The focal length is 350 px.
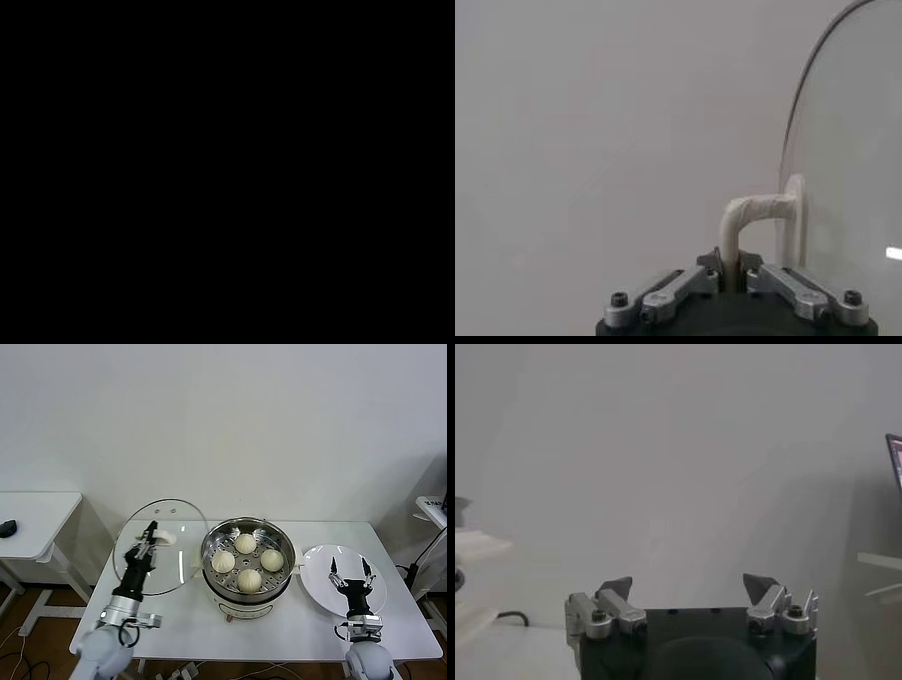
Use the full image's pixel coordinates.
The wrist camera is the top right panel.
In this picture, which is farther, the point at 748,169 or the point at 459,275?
the point at 459,275

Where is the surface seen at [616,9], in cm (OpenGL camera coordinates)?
(-11.4, 29.6, -67.7)

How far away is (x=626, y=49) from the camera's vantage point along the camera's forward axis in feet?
2.18

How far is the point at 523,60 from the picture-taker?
0.71 metres

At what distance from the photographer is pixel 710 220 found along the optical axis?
1.945 ft

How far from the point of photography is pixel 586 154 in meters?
0.66

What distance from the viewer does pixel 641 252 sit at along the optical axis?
0.62m

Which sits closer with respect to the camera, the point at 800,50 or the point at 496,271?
the point at 800,50

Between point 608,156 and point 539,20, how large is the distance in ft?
1.01

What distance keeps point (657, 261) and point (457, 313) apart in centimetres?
40.7

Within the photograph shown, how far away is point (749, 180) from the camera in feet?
1.91

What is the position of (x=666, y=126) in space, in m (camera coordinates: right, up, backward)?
(-0.020, 0.072, -0.629)

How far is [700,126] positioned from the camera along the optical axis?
0.61 m

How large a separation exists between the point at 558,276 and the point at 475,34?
0.51m

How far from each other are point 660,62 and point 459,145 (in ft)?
1.41

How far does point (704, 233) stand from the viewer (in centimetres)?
59.3
